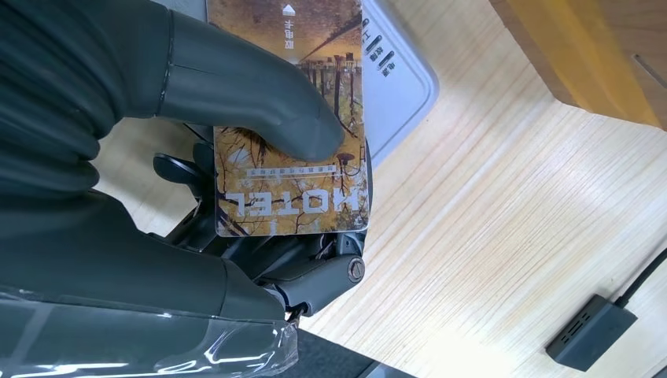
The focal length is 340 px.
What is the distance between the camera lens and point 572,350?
0.935 feet

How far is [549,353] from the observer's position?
0.954 feet

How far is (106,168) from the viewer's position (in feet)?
0.588

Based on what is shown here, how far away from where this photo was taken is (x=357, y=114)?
128mm

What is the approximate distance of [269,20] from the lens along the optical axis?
0.120 metres

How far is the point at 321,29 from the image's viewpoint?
0.123 metres

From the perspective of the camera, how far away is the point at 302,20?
12.2 centimetres

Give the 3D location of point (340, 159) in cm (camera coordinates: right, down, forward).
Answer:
(0.3, -1.3, 12.7)

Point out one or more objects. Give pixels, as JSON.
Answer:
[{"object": "card", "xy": [289, 162]}]

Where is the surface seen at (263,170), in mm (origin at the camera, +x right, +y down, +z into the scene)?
(-25, -8, 124)

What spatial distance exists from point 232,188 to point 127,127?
9.2cm

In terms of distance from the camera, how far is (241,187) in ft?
0.407
